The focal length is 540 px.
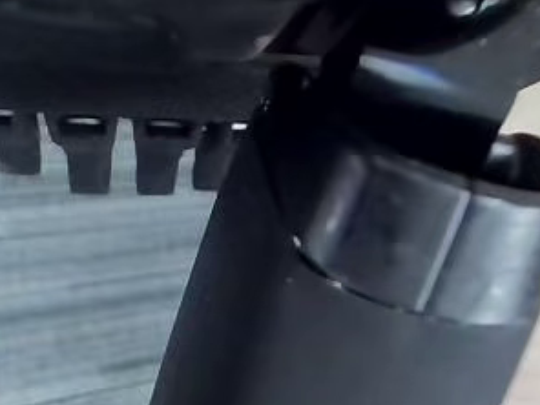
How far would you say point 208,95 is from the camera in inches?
3.10

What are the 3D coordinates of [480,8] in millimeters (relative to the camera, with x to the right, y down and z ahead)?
(18, -17, 55)

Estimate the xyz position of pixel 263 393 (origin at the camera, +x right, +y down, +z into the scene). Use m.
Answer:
(-0.001, 0.016, 0.046)

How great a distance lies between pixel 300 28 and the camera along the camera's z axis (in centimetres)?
5.6

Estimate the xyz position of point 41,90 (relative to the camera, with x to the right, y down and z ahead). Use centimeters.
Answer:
(-3.3, -1.6, 7.7)

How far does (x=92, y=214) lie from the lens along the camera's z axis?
2.029 ft

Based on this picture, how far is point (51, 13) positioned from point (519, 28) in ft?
0.14

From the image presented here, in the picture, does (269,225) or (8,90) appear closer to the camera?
(269,225)

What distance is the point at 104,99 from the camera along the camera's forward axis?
8.3 centimetres

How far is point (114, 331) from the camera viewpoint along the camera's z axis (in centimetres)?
59.1

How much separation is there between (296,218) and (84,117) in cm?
7.3

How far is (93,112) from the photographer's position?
0.302 feet

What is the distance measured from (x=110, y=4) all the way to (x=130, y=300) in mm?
597

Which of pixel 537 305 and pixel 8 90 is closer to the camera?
pixel 537 305

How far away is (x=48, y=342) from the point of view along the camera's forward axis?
55.0 cm

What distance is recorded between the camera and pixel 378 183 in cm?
4.2

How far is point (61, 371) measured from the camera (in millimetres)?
548

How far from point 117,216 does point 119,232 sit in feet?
0.07

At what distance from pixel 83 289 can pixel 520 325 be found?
59.5cm

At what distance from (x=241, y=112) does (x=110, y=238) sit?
1.870 feet
